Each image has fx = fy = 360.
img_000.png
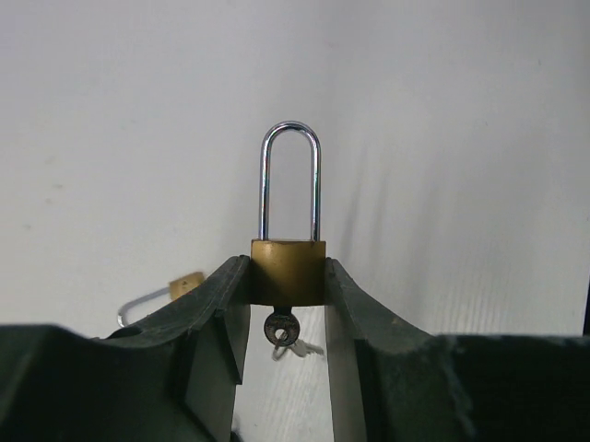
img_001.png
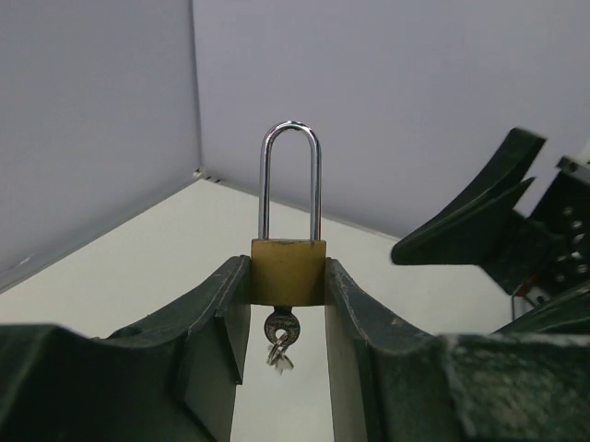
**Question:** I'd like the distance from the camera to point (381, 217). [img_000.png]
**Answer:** 268 mm.

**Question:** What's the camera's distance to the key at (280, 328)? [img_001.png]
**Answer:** 146 mm.

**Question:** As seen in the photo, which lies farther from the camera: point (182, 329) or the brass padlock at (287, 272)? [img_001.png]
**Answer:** The brass padlock at (287, 272).

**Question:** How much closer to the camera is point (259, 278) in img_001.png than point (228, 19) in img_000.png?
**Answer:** 191 mm.

